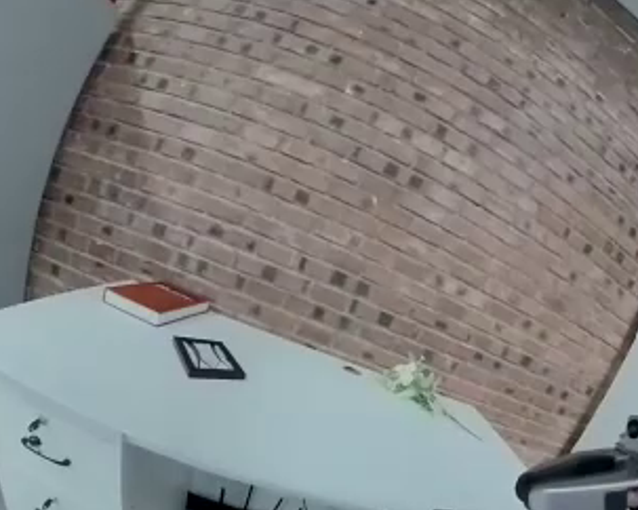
Of point 224,293 and point 268,412, which lies nearer to the camera? point 268,412
Of point 175,315 and point 272,489, which lies nearer to the camera? point 272,489
How far do you reckon point 268,412 is from point 175,315? 39.5 cm
Need depth of point 131,171 from the camera. 100.1 cm
What's the distance to point 142,224 from the camera position? 99.9 cm
how far point 142,224 from point 632,357 177.5 cm
How far apart are point 131,171 and point 224,293 in real space, point to point? 48.3 cm
Camera-to-point 632,357 range? 78.5 cm
